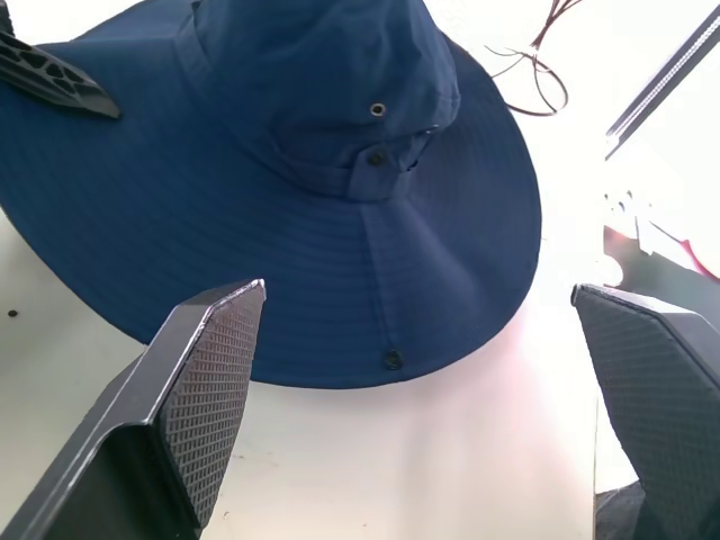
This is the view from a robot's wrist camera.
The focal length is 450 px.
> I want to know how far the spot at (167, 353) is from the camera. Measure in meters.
~0.066 metres.
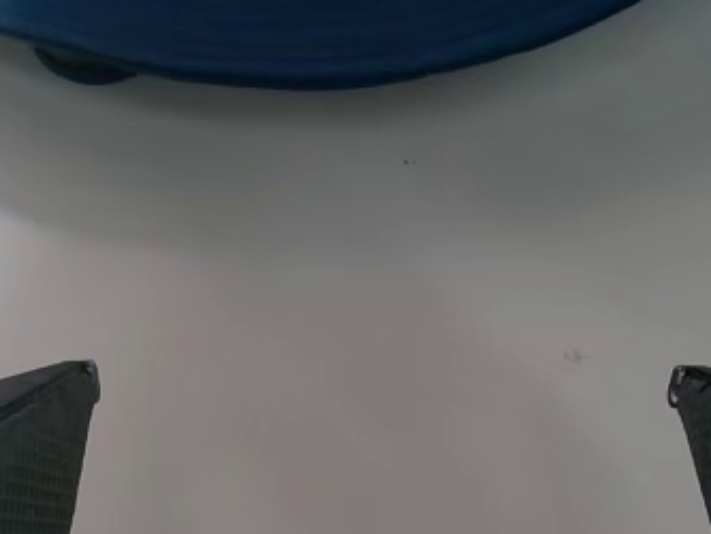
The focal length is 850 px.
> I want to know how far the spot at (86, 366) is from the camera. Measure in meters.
~0.100 metres.
